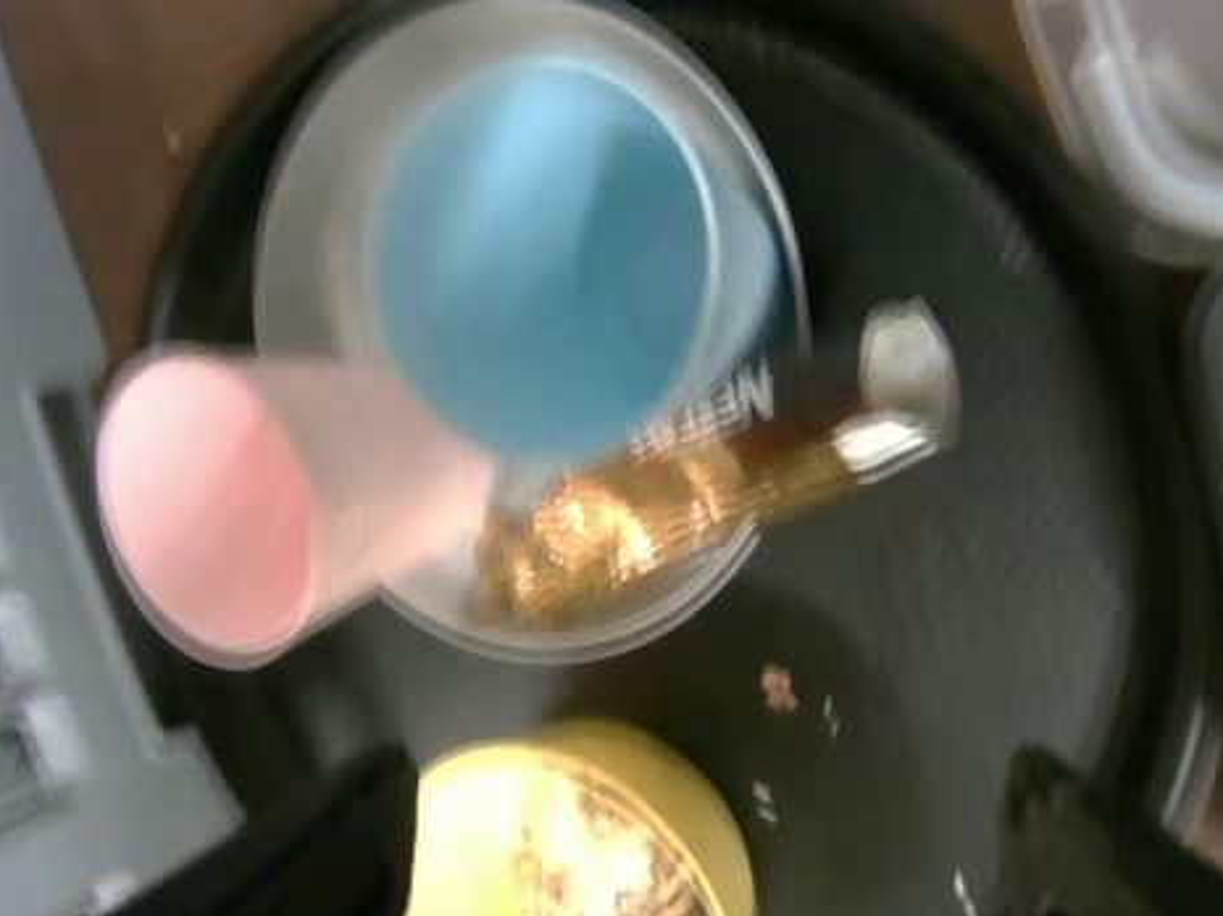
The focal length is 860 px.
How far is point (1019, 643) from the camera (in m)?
0.227
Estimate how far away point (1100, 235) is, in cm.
19.2
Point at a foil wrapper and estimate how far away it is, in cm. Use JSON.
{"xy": [643, 509], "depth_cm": 22.7}
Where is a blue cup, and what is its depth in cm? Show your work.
Location: (579, 261)
Edges: (411, 129), (691, 399)
Apparent size = √((691 - 411)² + (399 - 129)²) = 389 px
Physical size ≈ 7.8 cm
Distance = focal length × physical size / apparent size = 860 × 7.8 / 389 = 17.2 cm
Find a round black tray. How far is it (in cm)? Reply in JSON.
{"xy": [982, 617], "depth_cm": 23.0}
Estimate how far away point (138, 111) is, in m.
0.324
